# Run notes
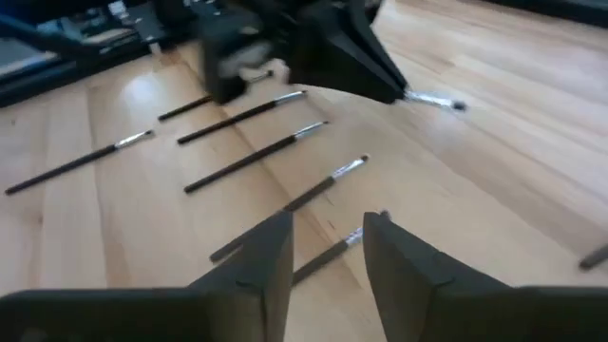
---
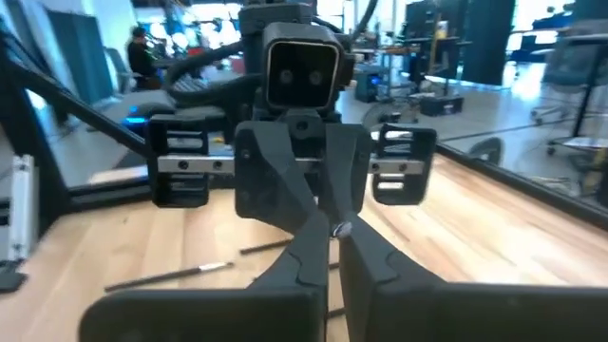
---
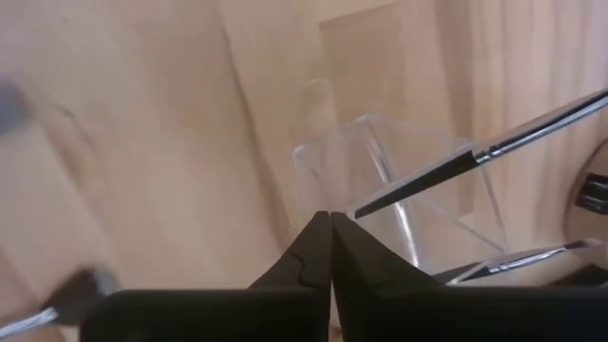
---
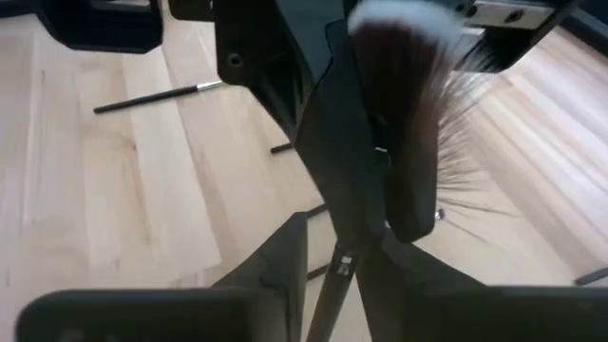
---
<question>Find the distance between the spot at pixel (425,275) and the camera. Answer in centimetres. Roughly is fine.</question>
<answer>The image puts the spot at pixel (425,275) at a depth of 6 cm.</answer>
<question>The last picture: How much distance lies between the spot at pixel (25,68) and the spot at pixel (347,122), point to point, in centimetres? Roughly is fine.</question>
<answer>Straight-line distance, the spot at pixel (25,68) to the spot at pixel (347,122): 43 cm.</answer>
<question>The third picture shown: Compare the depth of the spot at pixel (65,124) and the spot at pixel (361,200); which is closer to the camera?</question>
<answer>Between the spot at pixel (361,200) and the spot at pixel (65,124), the nearer to the camera turns out to be the spot at pixel (65,124).</answer>
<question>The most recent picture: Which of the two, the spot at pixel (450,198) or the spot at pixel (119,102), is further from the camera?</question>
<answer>Given the spot at pixel (450,198) and the spot at pixel (119,102), the farther one from the lens is the spot at pixel (119,102).</answer>
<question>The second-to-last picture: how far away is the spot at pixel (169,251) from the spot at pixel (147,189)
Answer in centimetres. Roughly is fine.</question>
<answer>The spot at pixel (147,189) and the spot at pixel (169,251) sit about 4 cm from each other.</answer>
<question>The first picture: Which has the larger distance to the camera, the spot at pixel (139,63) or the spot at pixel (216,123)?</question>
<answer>Between the spot at pixel (139,63) and the spot at pixel (216,123), the object deeper in the scene is the spot at pixel (139,63).</answer>
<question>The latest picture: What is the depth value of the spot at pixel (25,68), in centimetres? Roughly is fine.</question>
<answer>The range from the camera to the spot at pixel (25,68) is 34 cm.</answer>
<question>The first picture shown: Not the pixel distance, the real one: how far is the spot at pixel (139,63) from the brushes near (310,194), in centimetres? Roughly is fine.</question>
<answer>The distance from the spot at pixel (139,63) to the brushes near (310,194) is 38 cm.</answer>
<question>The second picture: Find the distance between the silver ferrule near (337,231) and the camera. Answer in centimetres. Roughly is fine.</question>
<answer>Seen from the camera, the silver ferrule near (337,231) lies at a depth of 9 cm.</answer>
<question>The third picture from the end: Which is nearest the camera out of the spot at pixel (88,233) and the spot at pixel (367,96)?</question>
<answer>Comparing how far the spot at pixel (88,233) and the spot at pixel (367,96) are from the camera, the nearer is the spot at pixel (88,233).</answer>
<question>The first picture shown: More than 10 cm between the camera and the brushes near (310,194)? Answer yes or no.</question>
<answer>yes</answer>
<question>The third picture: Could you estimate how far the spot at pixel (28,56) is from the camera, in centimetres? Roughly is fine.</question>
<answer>From where the picture was taken, the spot at pixel (28,56) is about 13 cm away.</answer>
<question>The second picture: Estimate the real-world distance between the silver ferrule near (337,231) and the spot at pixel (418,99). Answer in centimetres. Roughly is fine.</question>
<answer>Between the silver ferrule near (337,231) and the spot at pixel (418,99), the distance is 435 cm.</answer>
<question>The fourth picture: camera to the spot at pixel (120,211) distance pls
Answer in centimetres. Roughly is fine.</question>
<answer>The distance from the camera to the spot at pixel (120,211) is 25 cm.</answer>
